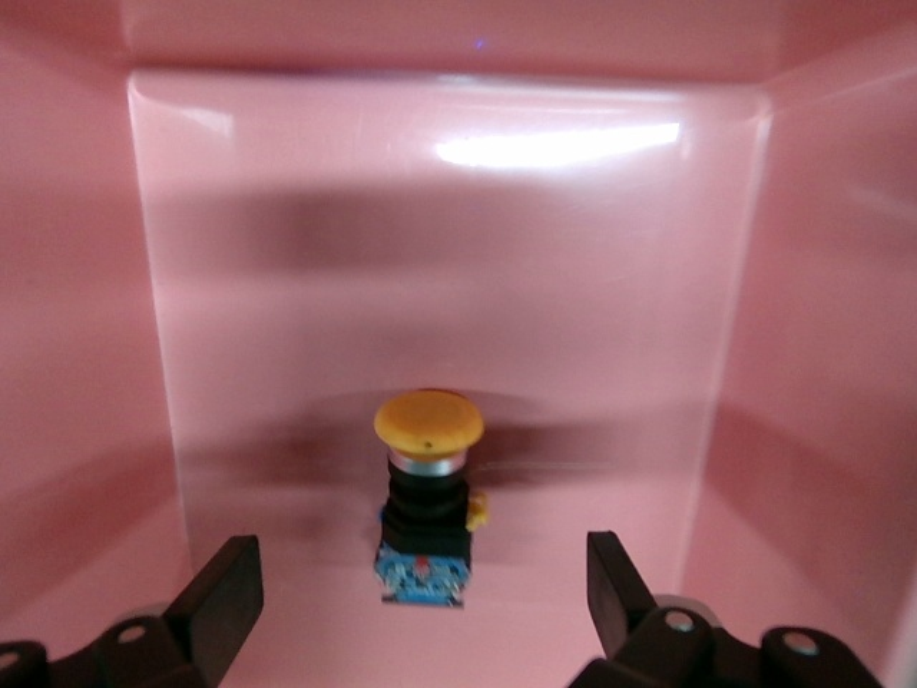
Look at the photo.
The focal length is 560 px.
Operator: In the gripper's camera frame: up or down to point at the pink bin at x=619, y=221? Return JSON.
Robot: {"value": "up"}
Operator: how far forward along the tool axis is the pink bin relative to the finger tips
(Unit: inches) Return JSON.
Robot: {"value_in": 1.8}
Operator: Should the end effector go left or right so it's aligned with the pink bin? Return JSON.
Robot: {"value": "right"}
